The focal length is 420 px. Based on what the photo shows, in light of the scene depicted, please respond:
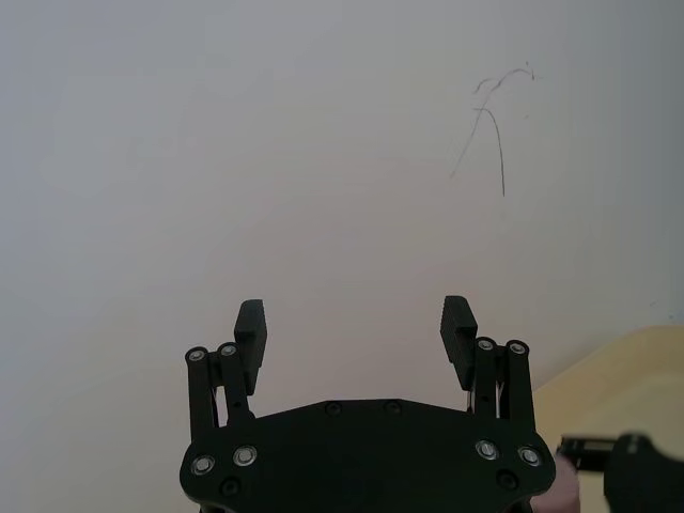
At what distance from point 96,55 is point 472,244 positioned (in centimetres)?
39.7

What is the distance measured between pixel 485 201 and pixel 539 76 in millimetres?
163

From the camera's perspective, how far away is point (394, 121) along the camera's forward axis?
418mm

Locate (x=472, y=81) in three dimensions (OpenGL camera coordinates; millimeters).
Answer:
(143, 191, -453)

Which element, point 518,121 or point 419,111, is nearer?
point 419,111

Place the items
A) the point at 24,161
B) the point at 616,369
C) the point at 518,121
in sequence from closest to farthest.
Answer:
the point at 24,161, the point at 518,121, the point at 616,369

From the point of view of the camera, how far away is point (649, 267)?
0.638m

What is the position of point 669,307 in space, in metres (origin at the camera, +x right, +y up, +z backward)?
(0.537, -0.080, -0.681)

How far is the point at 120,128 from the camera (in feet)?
1.026

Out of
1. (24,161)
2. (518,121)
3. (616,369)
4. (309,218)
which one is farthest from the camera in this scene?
(616,369)

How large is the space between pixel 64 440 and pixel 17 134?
221 mm

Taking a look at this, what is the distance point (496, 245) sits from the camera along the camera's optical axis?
498 millimetres

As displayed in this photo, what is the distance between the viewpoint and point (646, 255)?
0.631 meters

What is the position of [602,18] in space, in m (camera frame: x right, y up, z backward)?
(0.330, 0.303, -0.526)

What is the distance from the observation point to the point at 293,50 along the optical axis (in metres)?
0.365

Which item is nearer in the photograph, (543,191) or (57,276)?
(57,276)

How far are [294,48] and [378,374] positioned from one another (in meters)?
0.324

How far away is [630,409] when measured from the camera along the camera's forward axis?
1.770ft

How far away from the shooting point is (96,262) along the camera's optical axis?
12.26 inches

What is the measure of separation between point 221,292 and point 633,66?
0.610 metres

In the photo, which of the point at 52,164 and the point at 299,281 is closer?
the point at 52,164

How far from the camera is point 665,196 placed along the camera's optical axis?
636 mm

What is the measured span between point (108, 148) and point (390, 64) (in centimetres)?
26.5
